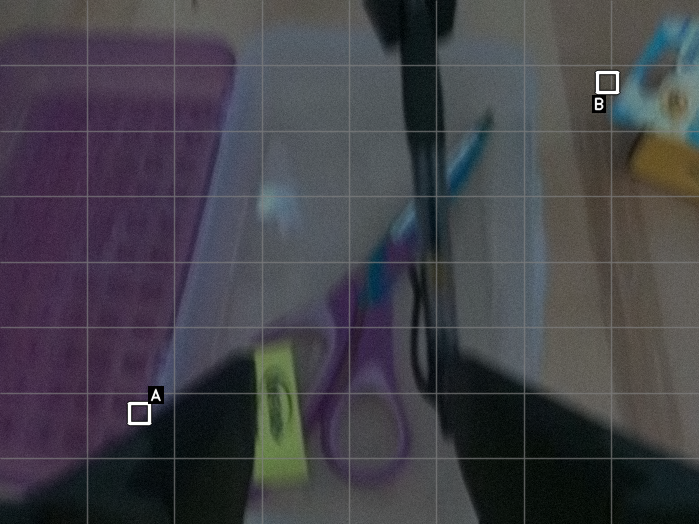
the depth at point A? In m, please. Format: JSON {"result_m": 0.229}
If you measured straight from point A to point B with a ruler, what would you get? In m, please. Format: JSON {"result_m": 0.270}
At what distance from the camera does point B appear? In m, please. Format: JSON {"result_m": 0.299}
